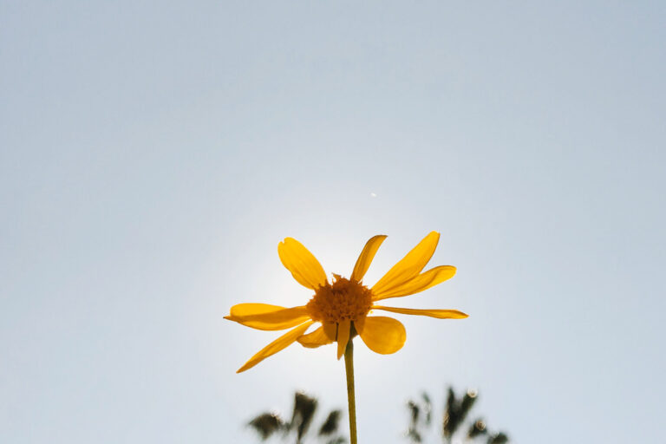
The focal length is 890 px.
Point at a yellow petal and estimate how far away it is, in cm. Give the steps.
Position in the image: (426, 312)
Edges: (372, 308), (467, 316)
Span in the image = √((467 − 372)² + (316 − 308)²) = 95 px
Actual span ≈ 1.9 cm
Depth = focal length × actual span / span in the image = 890 × 1.9 / 95 = 17.8 cm
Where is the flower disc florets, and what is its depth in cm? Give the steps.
Position in the image: (340, 301)
Edges: (307, 308), (371, 295)
Span in the image = √((371 − 307)² + (308 − 295)²) = 65 px
Actual span ≈ 1.5 cm
Depth = focal length × actual span / span in the image = 890 × 1.5 / 65 = 20.5 cm
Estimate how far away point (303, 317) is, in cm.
20.2
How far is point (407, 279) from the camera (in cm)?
20.2
